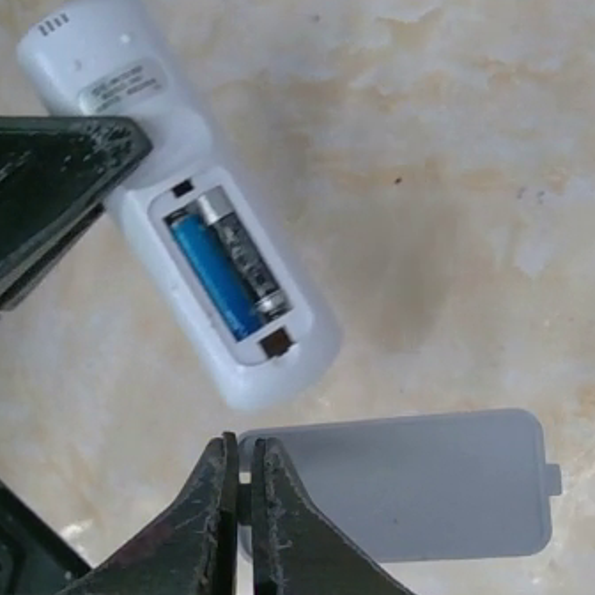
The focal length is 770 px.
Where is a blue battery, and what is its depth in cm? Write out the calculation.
Location: (199, 245)
Endpoints: (181, 214), (252, 332)
Span in pixels = √((252 − 181)² + (332 − 214)²) = 138 px
Actual span ≈ 4.4 cm
Distance from the camera = focal length × actual span / span in pixels = 770 × 4.4 / 138 = 24.6 cm
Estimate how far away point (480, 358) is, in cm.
28.8
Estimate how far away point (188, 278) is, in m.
0.246
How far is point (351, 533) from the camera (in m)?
0.147
